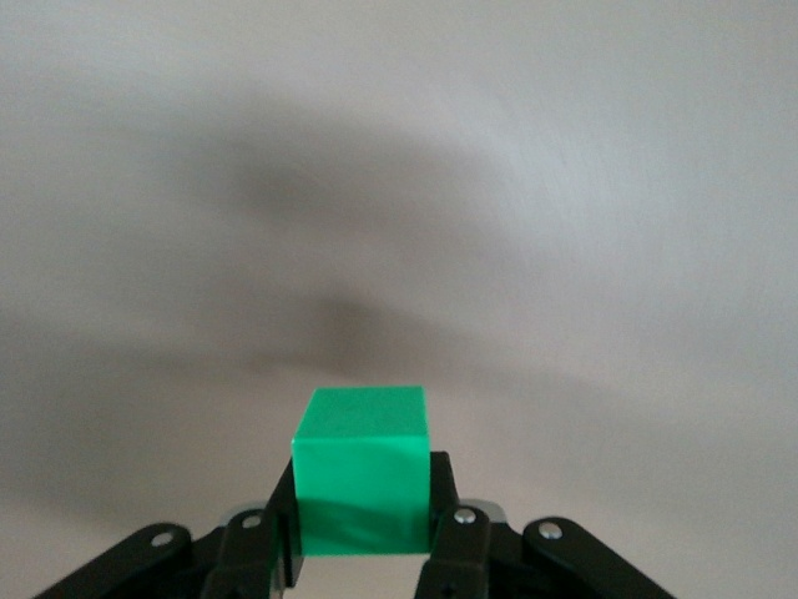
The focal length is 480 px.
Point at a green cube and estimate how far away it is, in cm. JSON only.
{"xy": [362, 439], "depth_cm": 12.3}
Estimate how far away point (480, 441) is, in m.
0.253
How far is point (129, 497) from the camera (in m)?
0.280
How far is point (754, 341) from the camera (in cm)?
22.8
